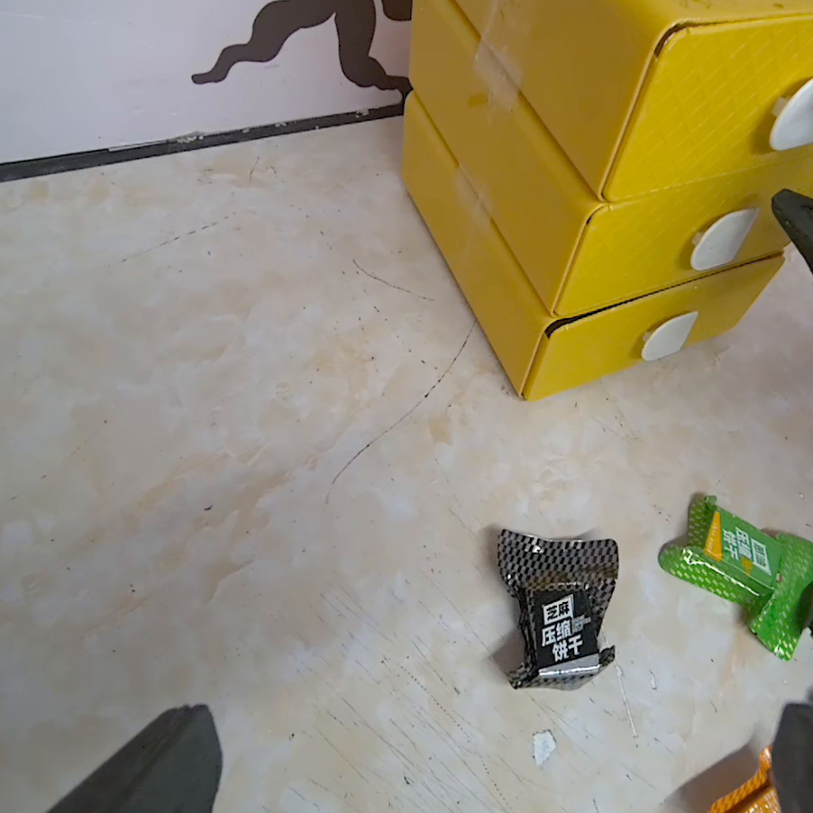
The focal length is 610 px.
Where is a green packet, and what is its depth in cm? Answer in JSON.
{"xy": [741, 563], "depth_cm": 33.3}
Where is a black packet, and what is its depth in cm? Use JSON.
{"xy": [561, 574], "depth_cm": 32.4}
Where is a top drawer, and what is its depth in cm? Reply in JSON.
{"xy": [657, 4], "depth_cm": 20.8}
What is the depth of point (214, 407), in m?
0.344
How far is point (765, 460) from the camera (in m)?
0.399
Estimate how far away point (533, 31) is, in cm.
25.8
